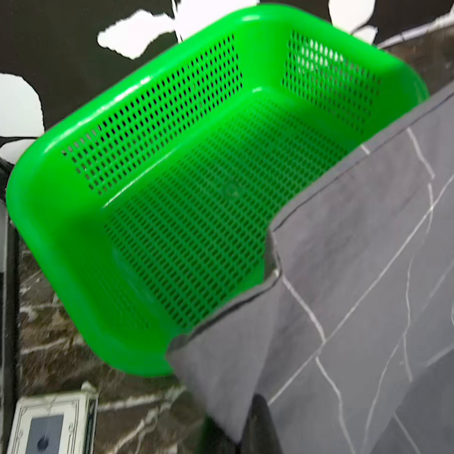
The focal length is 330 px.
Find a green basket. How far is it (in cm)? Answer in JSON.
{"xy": [150, 191], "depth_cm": 40.7}
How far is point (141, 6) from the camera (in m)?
0.37
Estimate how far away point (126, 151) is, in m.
0.39
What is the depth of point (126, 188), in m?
0.41
